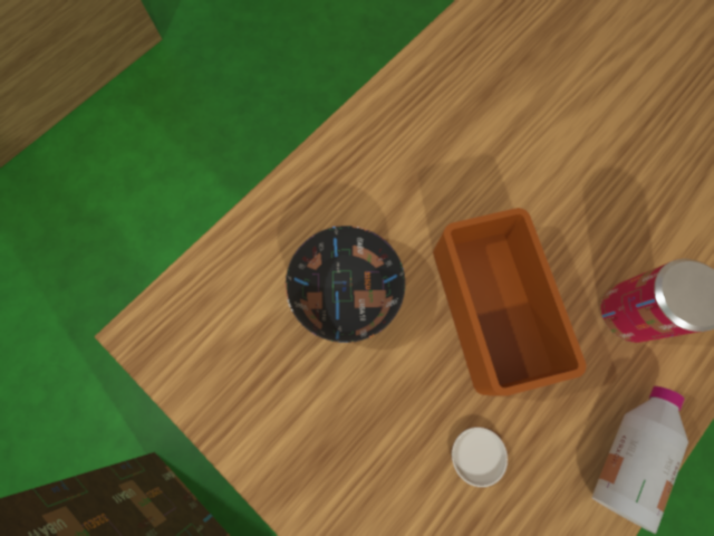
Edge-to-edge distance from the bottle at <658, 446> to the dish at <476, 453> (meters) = 0.09
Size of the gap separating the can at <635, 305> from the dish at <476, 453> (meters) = 0.19
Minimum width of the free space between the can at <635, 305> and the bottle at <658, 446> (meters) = 0.05
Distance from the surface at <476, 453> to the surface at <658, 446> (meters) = 0.18
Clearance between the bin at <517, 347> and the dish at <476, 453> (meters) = 0.04
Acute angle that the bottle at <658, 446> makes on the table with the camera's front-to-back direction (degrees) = 30
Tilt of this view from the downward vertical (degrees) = 16
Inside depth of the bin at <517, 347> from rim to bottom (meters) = 0.06
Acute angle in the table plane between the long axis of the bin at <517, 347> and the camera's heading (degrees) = 14
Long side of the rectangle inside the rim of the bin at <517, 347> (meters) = 0.18
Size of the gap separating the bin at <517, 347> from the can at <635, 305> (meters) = 0.07
